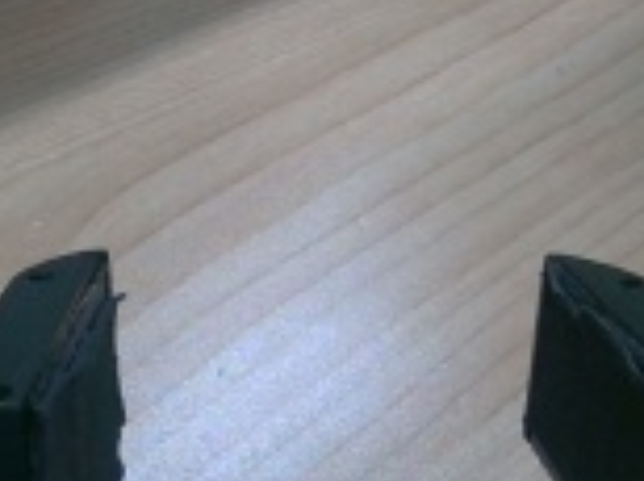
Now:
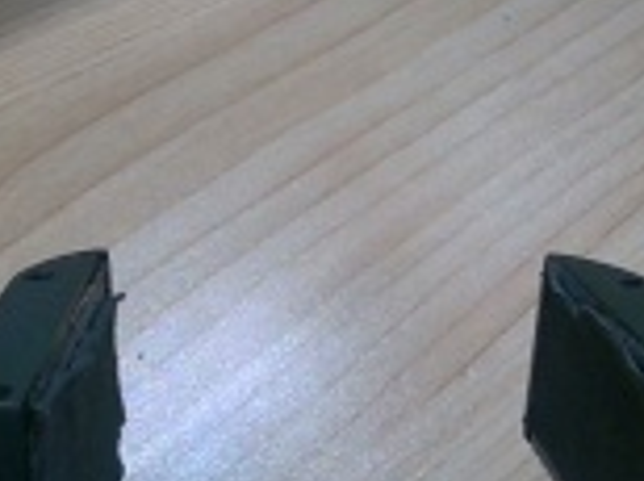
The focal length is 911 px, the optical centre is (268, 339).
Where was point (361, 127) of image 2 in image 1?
[424, 169]
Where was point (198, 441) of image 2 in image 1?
[273, 451]
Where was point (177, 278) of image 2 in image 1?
[254, 302]
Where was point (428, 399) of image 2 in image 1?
[483, 421]
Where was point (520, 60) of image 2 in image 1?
[573, 110]
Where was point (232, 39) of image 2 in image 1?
[306, 85]
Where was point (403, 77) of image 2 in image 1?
[464, 123]
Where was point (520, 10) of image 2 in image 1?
[573, 63]
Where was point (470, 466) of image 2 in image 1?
out of view
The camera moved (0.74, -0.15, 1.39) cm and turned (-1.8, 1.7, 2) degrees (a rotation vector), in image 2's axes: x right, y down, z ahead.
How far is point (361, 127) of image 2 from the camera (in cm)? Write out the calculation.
In image 1: (424, 169)
Lens distortion: small
Without the rotation = (424, 169) rotated by (1.8, -1.7, -2) degrees = (391, 135)
Parallax in x = 391 − 361 = 30 px
Pixels from centre = 391 − 268 = 123 px
Depth = (focal length × move right − pixels from centre × move ahead) ÷ parallax = (911 × 0.74 − 123 × 1.39) ÷ 30 = (674.14 − 170.97) ÷ 30 = 503.17 ÷ 30 = 16.8 cm
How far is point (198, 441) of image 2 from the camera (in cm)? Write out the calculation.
In image 1: (273, 451)
Lens distortion: small
Without the rotation = (273, 451) rotated by (1.8, -1.7, -2) degrees = (249, 422)
Parallax in x = 249 − 198 = 51 px
Pixels from centre = 249 − 268 = -19 px
Depth = (focal length × move right − pixels from centre × move ahead) ÷ parallax = (911 × 0.74 − (-19) × 1.39) ÷ 51 = (674.14 − (-26.41)) ÷ 51 = 700.55 ÷ 51 = 13.7 cm
